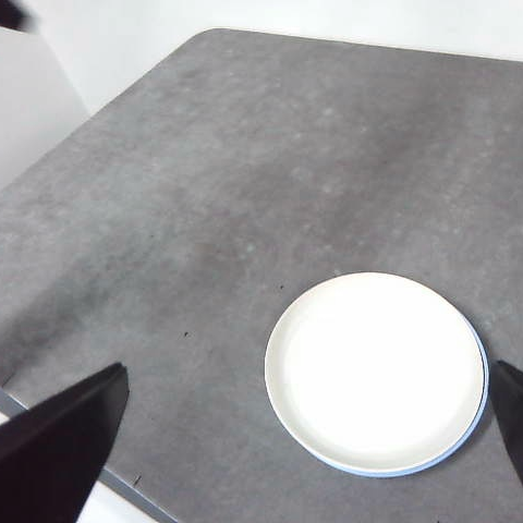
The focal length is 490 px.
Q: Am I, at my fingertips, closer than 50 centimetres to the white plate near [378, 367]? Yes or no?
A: yes
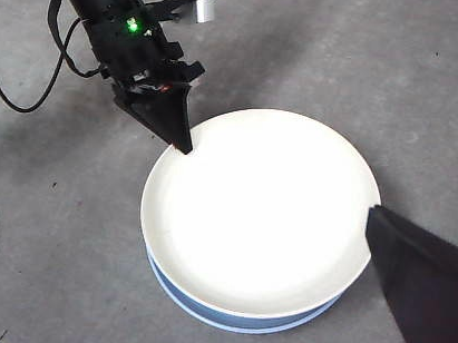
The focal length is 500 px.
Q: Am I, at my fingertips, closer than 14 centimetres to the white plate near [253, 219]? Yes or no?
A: no
